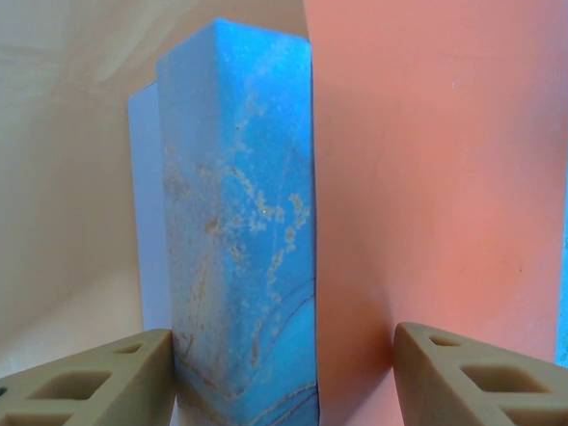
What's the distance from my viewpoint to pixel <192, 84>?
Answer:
Pixel <192, 84> sits about 0.063m away.
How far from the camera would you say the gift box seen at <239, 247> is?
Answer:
Somewhere near 0.062m.
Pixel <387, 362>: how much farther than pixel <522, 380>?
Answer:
0.023m, approximately.
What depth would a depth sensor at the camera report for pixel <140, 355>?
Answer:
0.077m from the camera.
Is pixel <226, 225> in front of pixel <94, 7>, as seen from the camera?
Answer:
Yes
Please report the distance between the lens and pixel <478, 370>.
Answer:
Roughly 0.072m.
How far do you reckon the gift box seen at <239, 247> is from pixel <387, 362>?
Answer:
My estimate is 0.054m.
